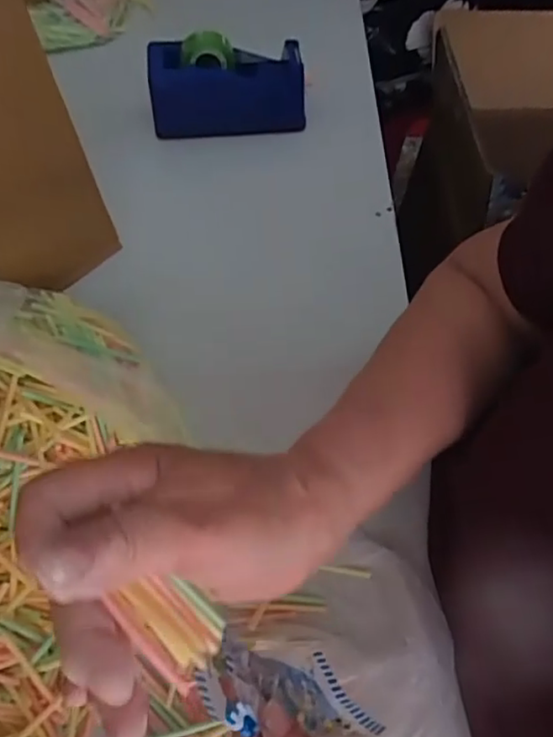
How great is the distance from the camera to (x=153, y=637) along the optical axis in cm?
21.8

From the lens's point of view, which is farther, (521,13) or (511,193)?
(511,193)

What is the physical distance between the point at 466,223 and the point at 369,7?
321 mm

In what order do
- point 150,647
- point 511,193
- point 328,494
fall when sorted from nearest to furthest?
point 150,647
point 328,494
point 511,193

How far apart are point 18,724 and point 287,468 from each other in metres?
0.24

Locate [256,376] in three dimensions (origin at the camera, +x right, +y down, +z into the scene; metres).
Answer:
(-0.025, 0.010, 0.748)

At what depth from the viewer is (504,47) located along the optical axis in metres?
0.80

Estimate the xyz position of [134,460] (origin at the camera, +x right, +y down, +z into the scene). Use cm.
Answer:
(-5.5, 3.5, 23.1)

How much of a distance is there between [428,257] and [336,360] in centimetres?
25.6

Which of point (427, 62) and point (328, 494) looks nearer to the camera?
point (328, 494)

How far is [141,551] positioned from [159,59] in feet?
1.65

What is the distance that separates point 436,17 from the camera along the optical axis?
2.589 feet

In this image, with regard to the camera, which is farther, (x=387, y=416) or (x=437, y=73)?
(x=437, y=73)

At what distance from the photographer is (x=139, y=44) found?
0.68 meters

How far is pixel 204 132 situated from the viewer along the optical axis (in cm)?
59.2

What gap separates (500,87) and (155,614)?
0.82 m

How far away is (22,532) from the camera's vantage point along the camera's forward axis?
0.21 meters

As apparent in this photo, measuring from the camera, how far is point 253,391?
29.80 inches

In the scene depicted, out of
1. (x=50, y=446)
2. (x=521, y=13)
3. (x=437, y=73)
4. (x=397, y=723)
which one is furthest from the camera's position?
(x=521, y=13)

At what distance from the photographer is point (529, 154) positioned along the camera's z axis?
863mm

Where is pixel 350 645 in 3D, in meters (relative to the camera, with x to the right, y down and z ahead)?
(0.044, 0.168, 0.363)

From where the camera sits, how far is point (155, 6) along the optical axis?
714 mm

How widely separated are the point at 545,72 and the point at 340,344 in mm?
462
